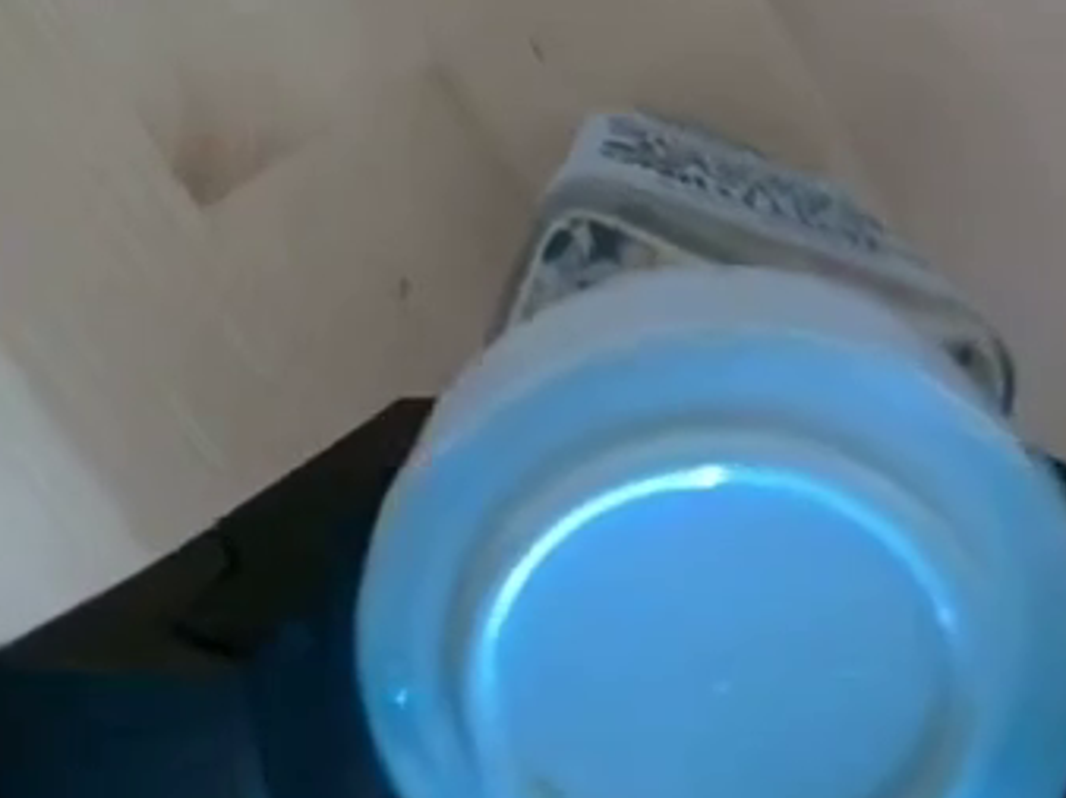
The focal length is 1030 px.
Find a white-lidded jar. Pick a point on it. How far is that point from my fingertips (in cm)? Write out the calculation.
Where the fingertips would meet: pixel (678, 446), depth ≈ 10.9 cm
White-lidded jar: pixel (726, 563), depth ≈ 5.7 cm
Forward = object depth − fingertip depth = 5.7 − 10.9 = -5.2 cm
Right of the fingertips ≈ -0.2 cm
Down from the fingertips ≈ -0.2 cm
Total distance = √(forward² + right² + down²) = √((-5.2)² + (-0.2)² + (-0.2)²) = 5.2 cm
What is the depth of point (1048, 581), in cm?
6.1
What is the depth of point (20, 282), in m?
0.172
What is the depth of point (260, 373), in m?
0.173
